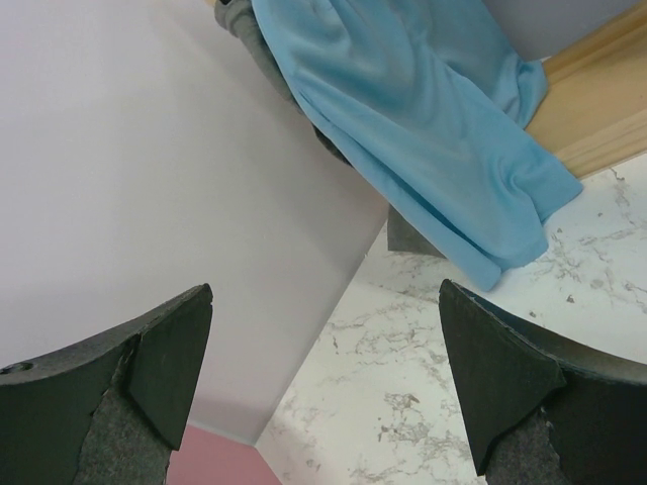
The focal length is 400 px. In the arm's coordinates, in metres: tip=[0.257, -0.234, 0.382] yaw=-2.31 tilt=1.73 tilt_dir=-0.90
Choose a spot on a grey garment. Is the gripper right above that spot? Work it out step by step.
Grey garment: pixel (239, 17)
Going straight down, the gripper lands: below the image
Offset right in the image ≈ -0.032 m
Offset up in the image ≈ 0.351 m
Image right, in the arm's axes = (cos(yaw), sin(yaw)) = (cos(-2.31), sin(-2.31)) = (-0.674, -0.739)
Image up, in the arm's axes = (-sin(yaw), cos(yaw)) = (0.739, -0.674)
Move = offset right × image right + offset up × image up = -0.032 × (-0.674, -0.739) + 0.351 × (0.739, -0.674) = (0.281, -0.213) m
Target = tip + move = (0.257, -0.234) + (0.281, -0.213) = (0.538, -0.447) m
Length of the move = √(0.281² + (-0.213)²) = 0.353 m
Lined up (within 0.02 m)? 0.353 ≥ 0.02, so no
